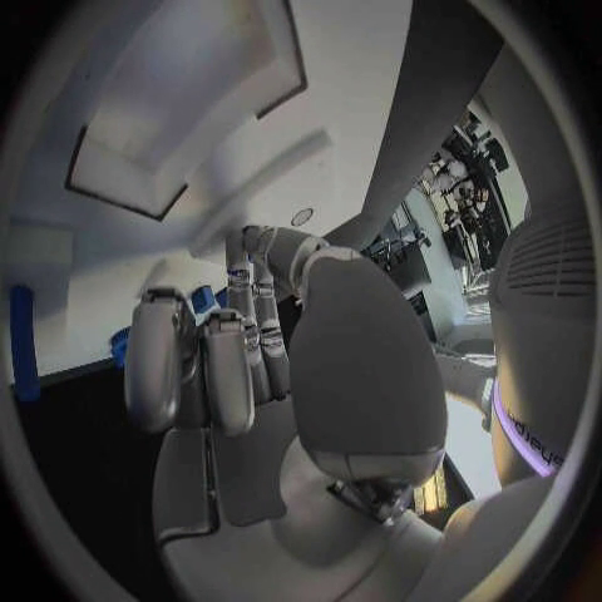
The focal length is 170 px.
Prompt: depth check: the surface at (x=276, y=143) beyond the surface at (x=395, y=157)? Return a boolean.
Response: False

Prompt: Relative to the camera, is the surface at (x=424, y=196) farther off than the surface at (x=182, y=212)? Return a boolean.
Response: True

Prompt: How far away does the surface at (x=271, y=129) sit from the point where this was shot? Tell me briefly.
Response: The depth is 2.5 inches.

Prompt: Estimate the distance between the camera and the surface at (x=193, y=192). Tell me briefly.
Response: About 2.7 inches.

